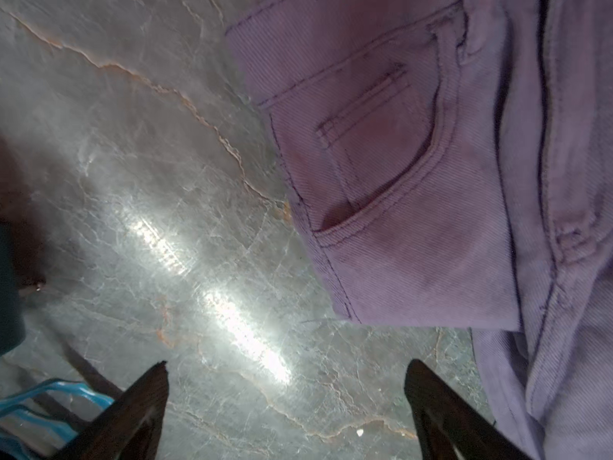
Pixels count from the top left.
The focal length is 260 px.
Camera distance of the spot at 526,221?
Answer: About 6.0 inches.
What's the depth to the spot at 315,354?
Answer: Depth: 6.9 inches.
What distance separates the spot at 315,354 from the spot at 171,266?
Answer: ~4.2 inches
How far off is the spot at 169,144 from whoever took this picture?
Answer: Approximately 4.9 inches.
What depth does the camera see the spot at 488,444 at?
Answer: Looks like 2.5 inches.
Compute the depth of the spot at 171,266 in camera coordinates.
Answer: Somewhere near 5.5 inches.
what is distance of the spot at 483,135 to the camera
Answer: Approximately 5.9 inches.
